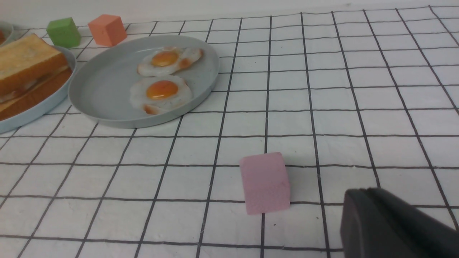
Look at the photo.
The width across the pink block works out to 0.035 meters.
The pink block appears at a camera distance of 0.248 meters.
